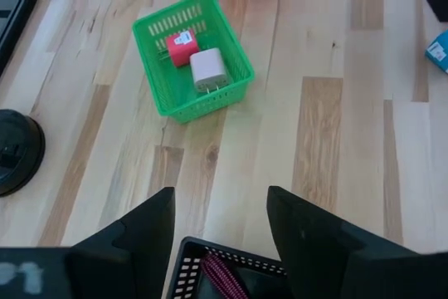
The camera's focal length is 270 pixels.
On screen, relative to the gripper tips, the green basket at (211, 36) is higher.
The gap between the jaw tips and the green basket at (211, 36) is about 13.2 inches.
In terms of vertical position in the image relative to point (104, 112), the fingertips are further down.
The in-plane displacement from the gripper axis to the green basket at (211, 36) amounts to 0.2 inches right and 3.2 inches up.
